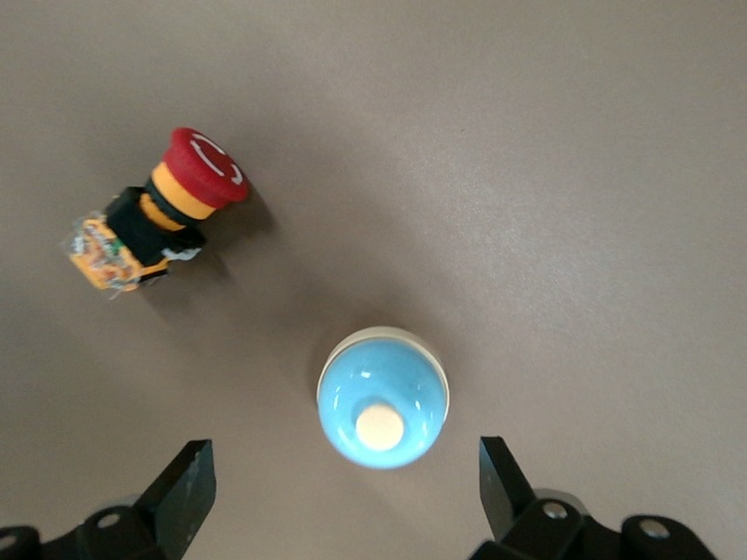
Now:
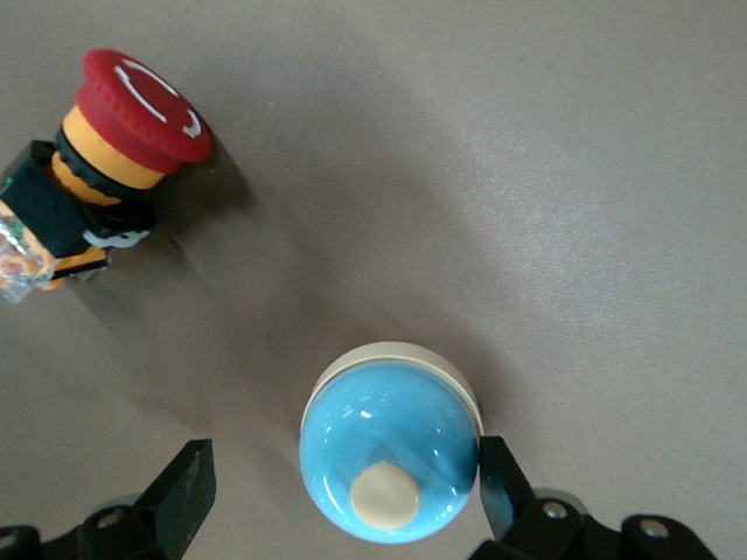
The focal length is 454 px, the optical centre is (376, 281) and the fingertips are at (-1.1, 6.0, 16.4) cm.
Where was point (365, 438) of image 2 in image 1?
[365, 390]
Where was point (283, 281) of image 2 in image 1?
[297, 283]
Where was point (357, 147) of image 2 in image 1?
[349, 189]
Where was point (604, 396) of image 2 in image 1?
[528, 364]
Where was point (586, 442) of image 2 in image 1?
[516, 400]
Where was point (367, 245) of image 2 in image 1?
[357, 257]
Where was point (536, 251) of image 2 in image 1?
[476, 261]
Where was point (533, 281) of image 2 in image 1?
[475, 282]
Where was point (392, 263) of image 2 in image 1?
[376, 269]
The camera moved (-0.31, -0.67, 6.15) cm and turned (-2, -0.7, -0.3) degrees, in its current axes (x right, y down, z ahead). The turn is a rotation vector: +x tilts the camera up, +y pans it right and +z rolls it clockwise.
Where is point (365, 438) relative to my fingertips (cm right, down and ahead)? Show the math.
Match in image 1: (365, 390)
Lens distortion: small
Without the rotation = (365, 390) rotated by (2, 0.7, 0.3) degrees = (370, 373)
Disparity in y = 373 - 438 = -65 px
Pixels from centre = 373 - 281 = 92 px
Depth = (focal length * move down - pixels from centre * move ahead) / disparity = (454 * (-0.67) - 92 * 6.15) / (-65) = (-304.18 - 565.8) / (-65) = -869.98 / (-65) = 13.4 cm
Right of the camera = (x - centre x) * depth / focal length = (365 - 376) * 13.4 / 454 = -0.3 cm
Down from the camera = (y - centre y) * depth / focal length = (438 - 281) * 13.4 / 454 = 4.6 cm
From the fingertips = (right, down, depth) - fingertips = (-0.3, 4.6, 13.4) - (-1.1, 6.0, 16.4) = (0.8, -1.4, -3.0) cm
If I closed now, would that point be between the fingertips? maybe
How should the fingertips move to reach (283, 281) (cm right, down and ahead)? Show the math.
Match in image 1: (297, 283)
Lens distortion: small
Without the rotation = (297, 283) rotated by (2, 0.7, 0.3) degrees = (303, 267)
Disparity in x = 303 - 283 = 20 px
Pixels from centre = 303 - 376 = -73 px
Depth = (focal length * move right - pixels from centre * move ahead) / disparity = (454 * (-0.31) - (-73) * 6.15) / 20 = (-140.74 - (-448.95)) / 20 = 308.21 / 20 = 15.4 cm
Right of the camera = (x - centre x) * depth / focal length = (283 - 376) * 15.4 / 454 = -3.2 cm
Down from the camera = (y - centre y) * depth / focal length = (281 - 281) * 15.4 / 454 = 0.0 cm
From the fingertips = (right, down, depth) - fingertips = (-3.2, 0.0, 15.4) - (-1.1, 6.0, 16.4) = (-2.1, -6.0, -1.0) cm
If I closed now, would that point be between the fingertips? no
